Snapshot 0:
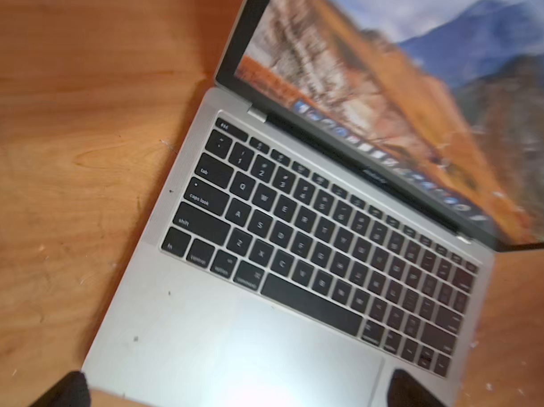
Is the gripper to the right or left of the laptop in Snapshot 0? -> left
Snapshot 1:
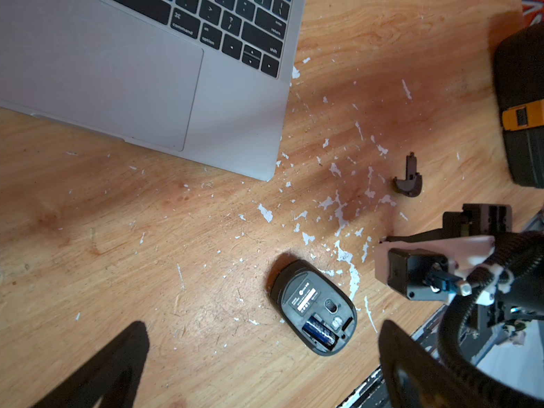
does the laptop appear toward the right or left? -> left
